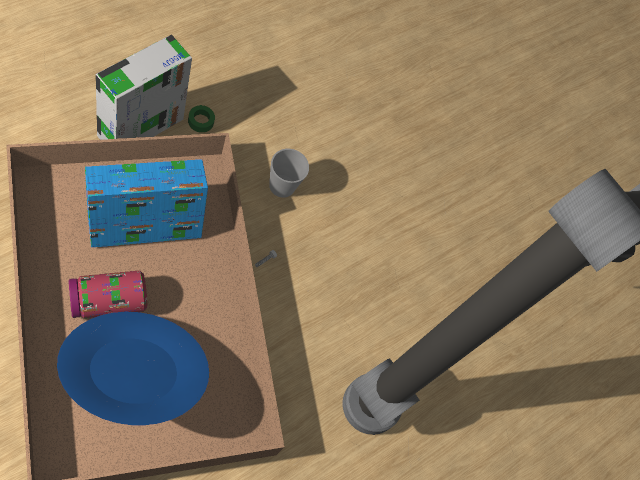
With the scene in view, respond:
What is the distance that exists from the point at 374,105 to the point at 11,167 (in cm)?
75.0

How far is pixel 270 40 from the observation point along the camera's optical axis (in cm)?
180.7

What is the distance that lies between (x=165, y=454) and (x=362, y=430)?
1.125 ft

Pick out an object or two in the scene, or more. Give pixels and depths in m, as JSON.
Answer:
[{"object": "box", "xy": [145, 202], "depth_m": 1.435}]

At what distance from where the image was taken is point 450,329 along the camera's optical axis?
1189 mm

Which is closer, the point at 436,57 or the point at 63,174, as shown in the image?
the point at 63,174

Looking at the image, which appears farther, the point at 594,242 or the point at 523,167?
the point at 523,167

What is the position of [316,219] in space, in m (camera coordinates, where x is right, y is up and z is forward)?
(-0.007, 0.040, 1.652)

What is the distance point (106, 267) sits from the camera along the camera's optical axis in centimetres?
151.3

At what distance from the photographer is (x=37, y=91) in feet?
5.350

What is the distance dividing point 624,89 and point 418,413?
3.179 ft

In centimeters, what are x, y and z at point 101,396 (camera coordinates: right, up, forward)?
(-34.0, -24.3, 130.5)

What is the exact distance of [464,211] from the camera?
5.701 feet

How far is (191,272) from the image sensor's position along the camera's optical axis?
154.5cm

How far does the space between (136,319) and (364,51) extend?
2.634 ft

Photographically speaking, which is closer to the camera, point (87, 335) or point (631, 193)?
point (631, 193)

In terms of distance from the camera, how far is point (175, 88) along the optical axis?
154.5 cm

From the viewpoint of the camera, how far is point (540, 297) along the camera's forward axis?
105.8 centimetres
